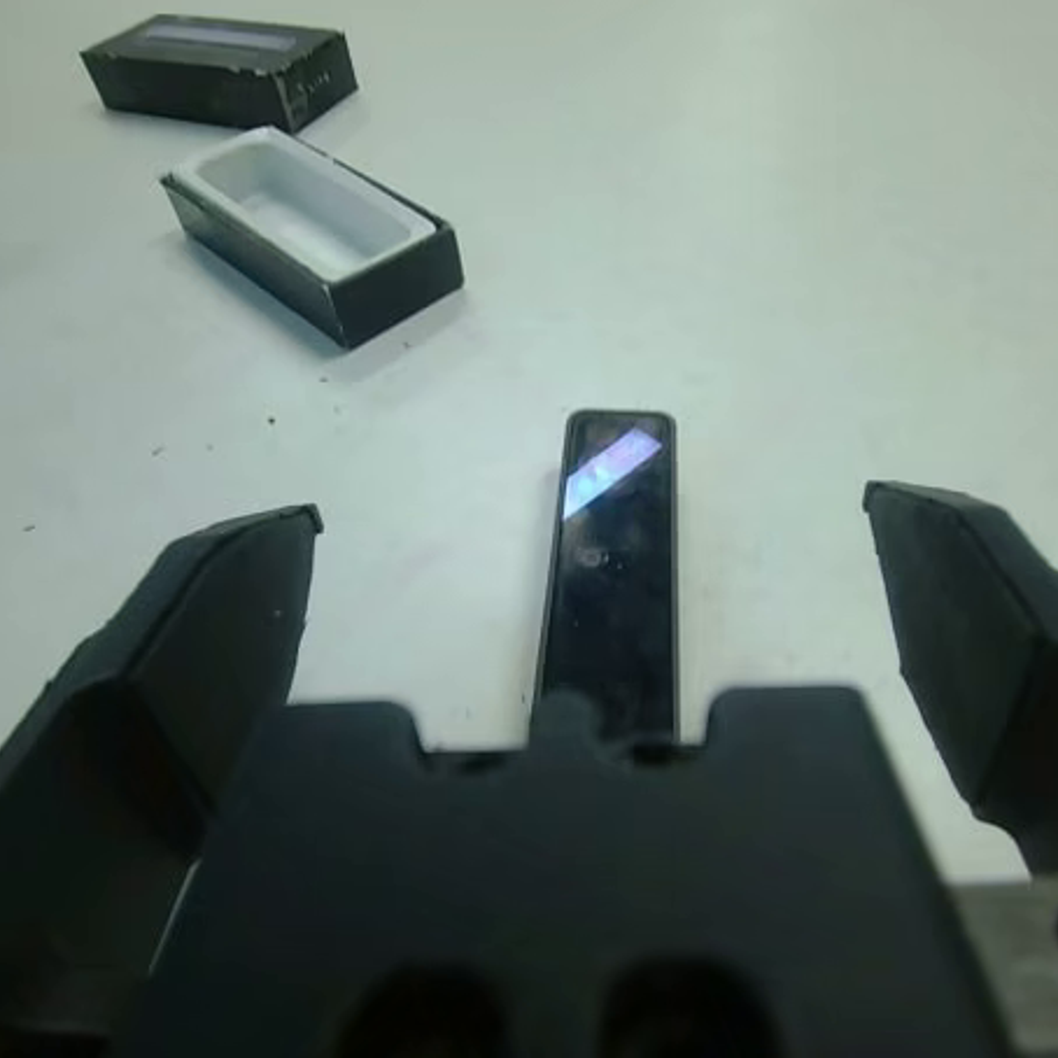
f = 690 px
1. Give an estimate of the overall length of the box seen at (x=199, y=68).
~12.8 cm
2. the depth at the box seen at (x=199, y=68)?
~29.7 cm
